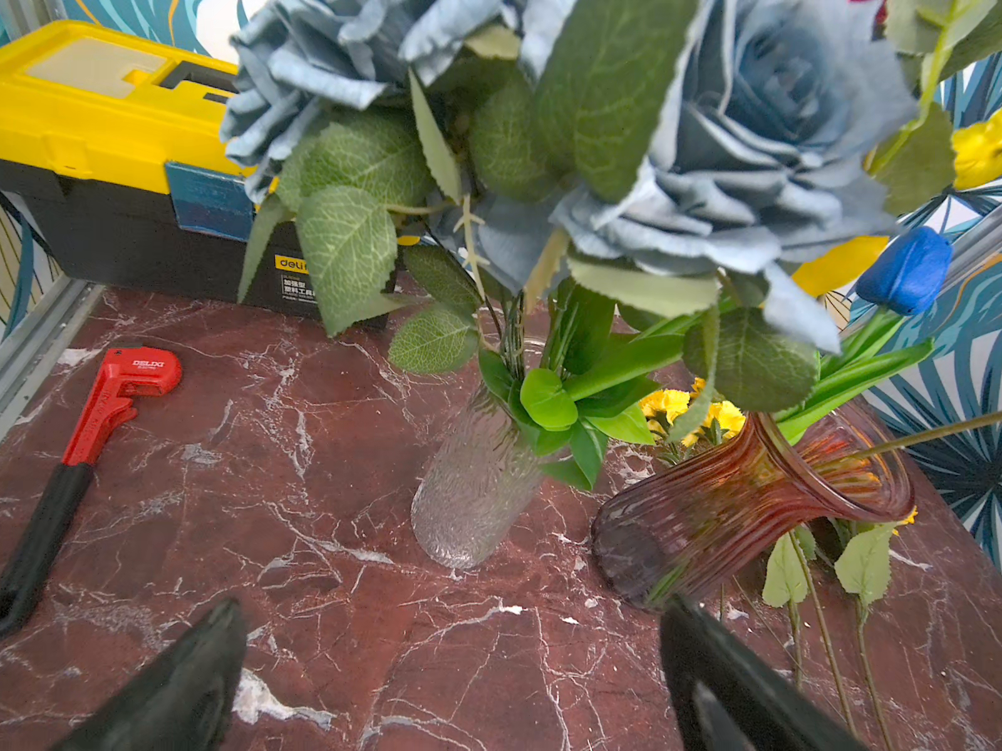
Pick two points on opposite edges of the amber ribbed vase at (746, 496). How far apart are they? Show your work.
Physical span ≈ 20.0 cm
Edges: (595, 554), (839, 461)
Span in pixels = sqrt((839 - 595)^2 + (554 - 461)^2) = 261 px
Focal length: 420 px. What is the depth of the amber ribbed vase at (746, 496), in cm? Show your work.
Depth = focal length * physical span / span in pixels = 420 * 20.0 / 261 = 32.2 cm
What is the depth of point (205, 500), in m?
0.343
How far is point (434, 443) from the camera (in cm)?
43.4
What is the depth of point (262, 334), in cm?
45.7
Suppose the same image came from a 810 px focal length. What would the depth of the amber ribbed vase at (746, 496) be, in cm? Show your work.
Depth = focal length * physical span / span in pixels = 810 * 20.0 / 261 = 62.1 cm
